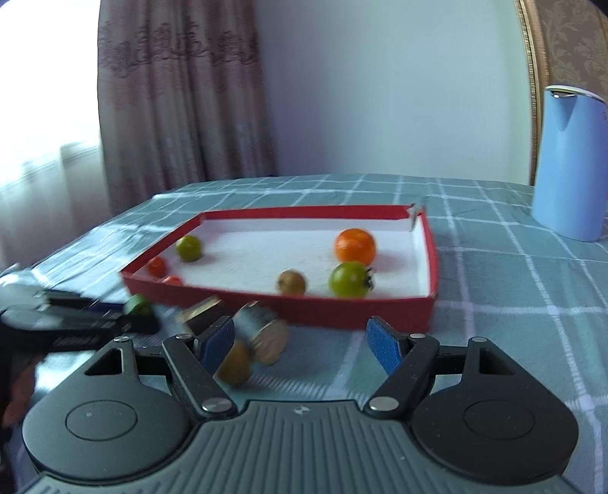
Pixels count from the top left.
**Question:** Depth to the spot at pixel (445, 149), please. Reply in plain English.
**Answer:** I'd say 939 millimeters.

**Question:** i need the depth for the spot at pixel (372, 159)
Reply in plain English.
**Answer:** That's 1153 millimeters.

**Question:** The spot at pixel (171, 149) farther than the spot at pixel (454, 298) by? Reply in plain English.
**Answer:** It's 739 millimeters deeper.

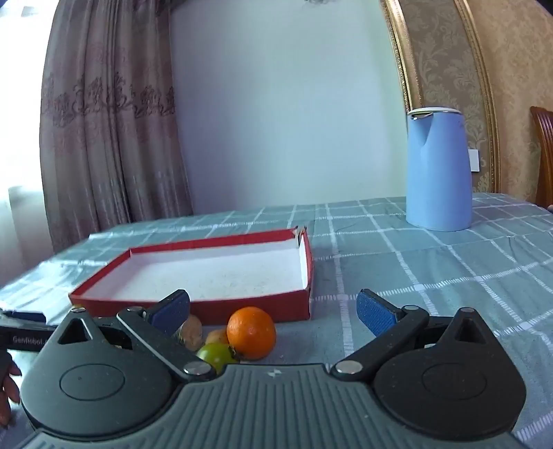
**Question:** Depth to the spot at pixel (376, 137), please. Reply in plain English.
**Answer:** I'd say 1003 millimeters.

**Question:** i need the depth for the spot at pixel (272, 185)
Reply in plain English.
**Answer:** That's 1275 millimeters.

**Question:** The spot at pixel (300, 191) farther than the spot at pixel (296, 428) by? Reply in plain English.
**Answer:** It's 1190 millimeters deeper.

